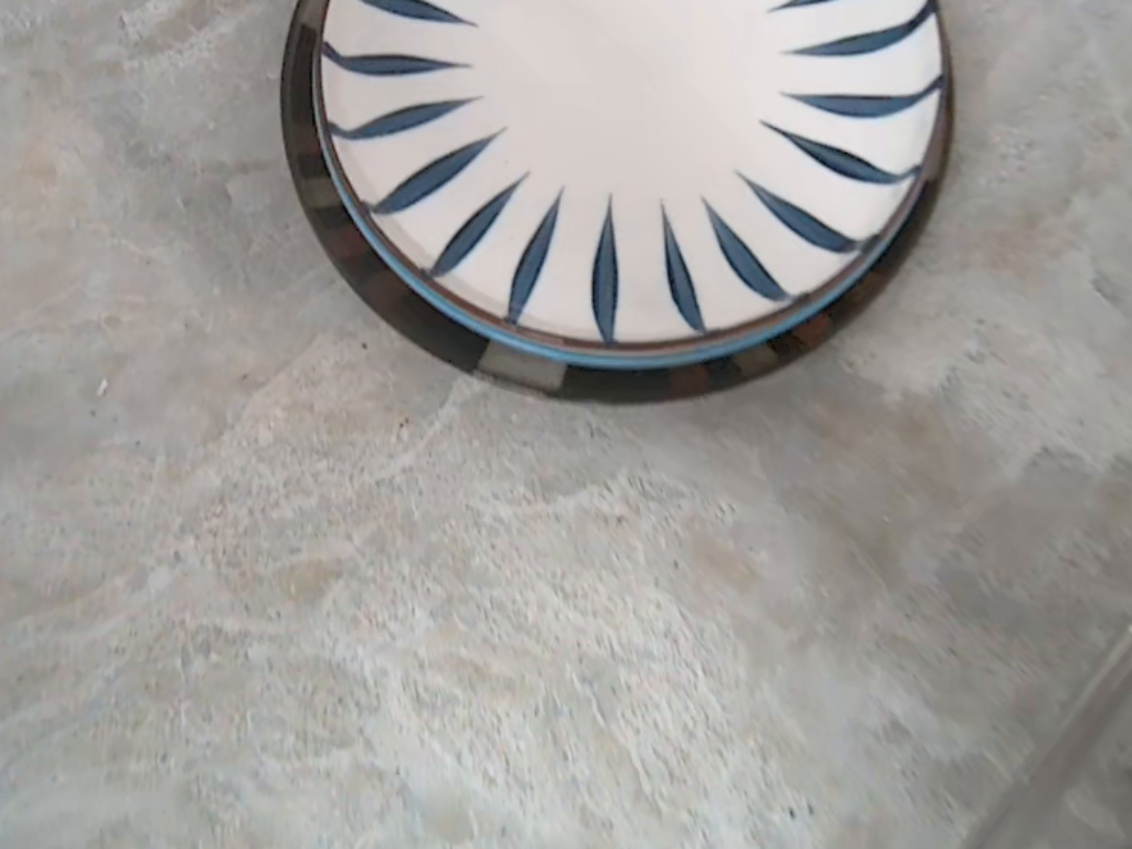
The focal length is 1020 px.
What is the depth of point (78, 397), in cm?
33.9
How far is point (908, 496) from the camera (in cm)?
31.8
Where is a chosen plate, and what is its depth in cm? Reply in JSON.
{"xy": [631, 78], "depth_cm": 33.7}
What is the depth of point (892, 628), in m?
0.30
